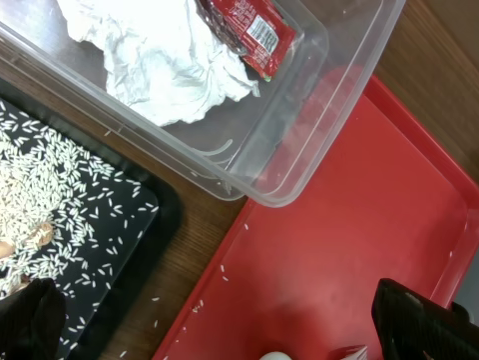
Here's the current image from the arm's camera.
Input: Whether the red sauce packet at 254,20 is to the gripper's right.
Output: Yes.
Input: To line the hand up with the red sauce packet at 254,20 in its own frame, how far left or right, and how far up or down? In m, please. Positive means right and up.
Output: [0.030, 0.074]
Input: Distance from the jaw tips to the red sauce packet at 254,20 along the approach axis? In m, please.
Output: 0.225
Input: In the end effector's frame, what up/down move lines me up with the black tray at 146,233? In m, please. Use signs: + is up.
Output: -0.083
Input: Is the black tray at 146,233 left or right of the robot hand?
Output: left
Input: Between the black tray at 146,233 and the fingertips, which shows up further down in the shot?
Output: The fingertips.
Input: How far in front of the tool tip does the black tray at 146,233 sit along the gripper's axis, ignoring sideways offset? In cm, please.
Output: 14.8
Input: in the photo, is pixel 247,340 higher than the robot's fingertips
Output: No.
